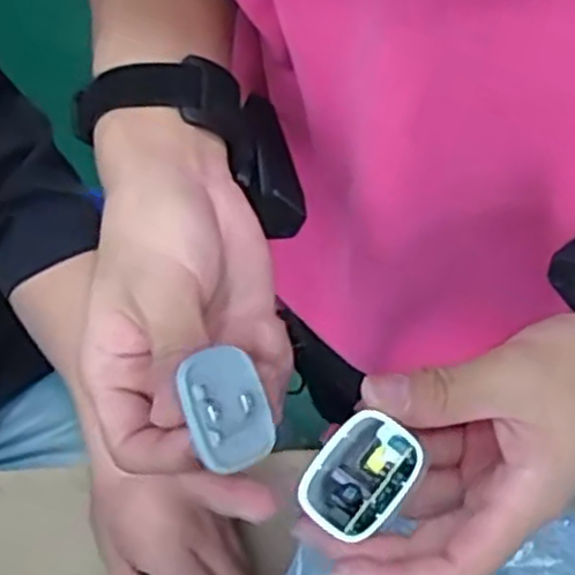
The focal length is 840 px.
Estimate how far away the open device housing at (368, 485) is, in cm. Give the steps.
Edge pixels: (399, 423), (324, 532)
Physical span ≈ 4.5 cm
Apparent span = √((399 - 324)² + (532 - 423)²) = 132 px
Depth = focal length · physical span / apparent span = 840 · 4.5 / 132 = 28.6 cm
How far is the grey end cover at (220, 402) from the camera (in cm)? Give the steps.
Edge pixels: (205, 349), (246, 470)
Physical span ≈ 4.2 cm
Apparent span = √((246 - 205)² + (470 - 349)²) = 128 px
Depth = focal length · physical span / apparent span = 840 · 4.2 / 128 = 27.6 cm
